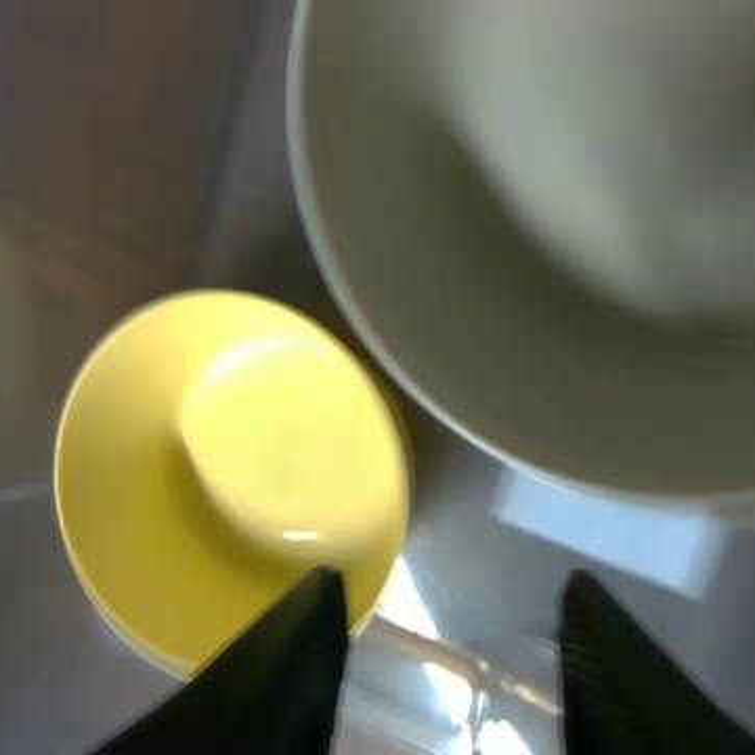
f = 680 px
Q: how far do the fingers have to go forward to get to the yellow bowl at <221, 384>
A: about 15.8 cm
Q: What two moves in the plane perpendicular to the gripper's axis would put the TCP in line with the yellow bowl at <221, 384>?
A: 8.5 cm to the left, then 3.8 cm down
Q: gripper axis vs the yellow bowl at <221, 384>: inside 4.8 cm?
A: no
